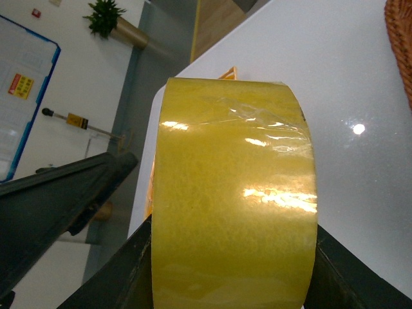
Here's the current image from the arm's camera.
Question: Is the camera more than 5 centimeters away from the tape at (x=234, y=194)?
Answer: Yes.

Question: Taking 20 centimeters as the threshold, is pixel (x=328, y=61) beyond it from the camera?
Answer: Yes.

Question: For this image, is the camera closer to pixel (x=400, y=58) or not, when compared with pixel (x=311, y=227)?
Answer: No.

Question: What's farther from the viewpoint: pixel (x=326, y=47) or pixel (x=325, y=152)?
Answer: Pixel (x=326, y=47), I'd say.

